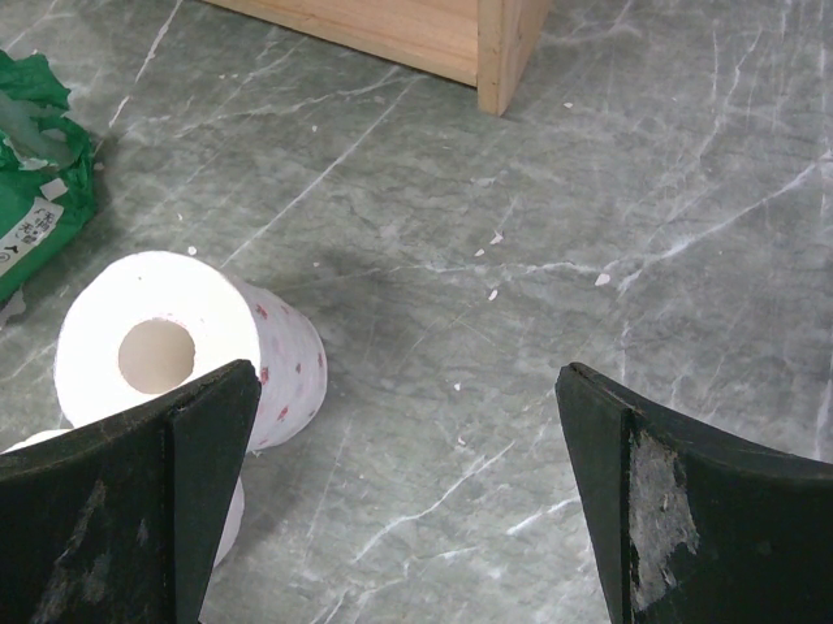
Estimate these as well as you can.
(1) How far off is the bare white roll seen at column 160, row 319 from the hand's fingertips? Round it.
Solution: ~17 centimeters
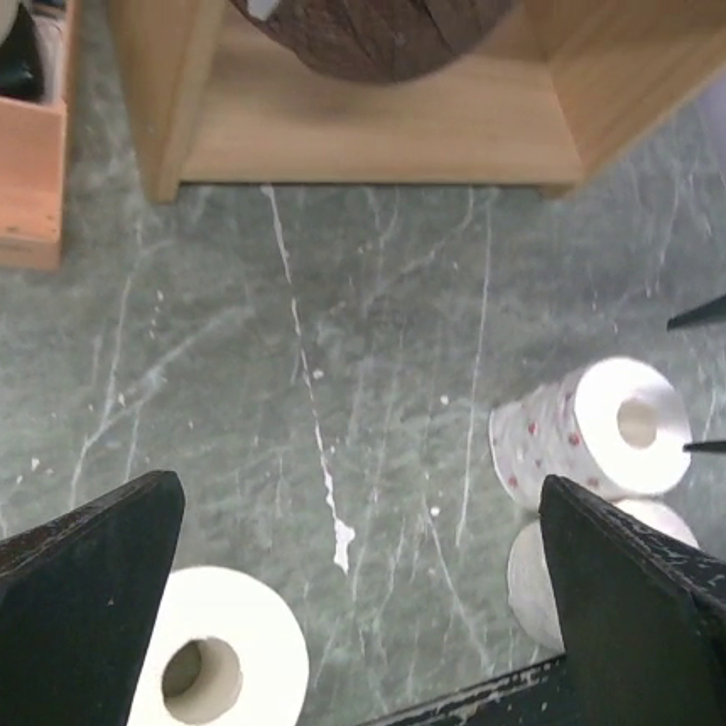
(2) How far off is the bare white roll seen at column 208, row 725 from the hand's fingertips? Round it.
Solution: ~23 centimeters
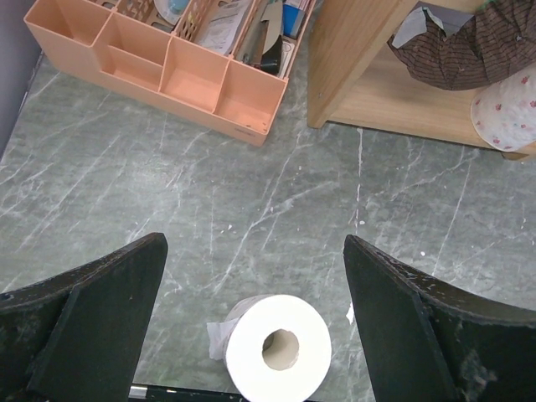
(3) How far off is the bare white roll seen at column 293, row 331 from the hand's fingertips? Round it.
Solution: ~22 centimeters
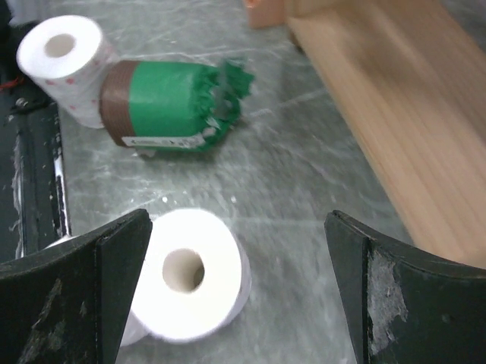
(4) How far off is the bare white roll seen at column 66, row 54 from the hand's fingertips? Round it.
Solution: ~35 centimeters
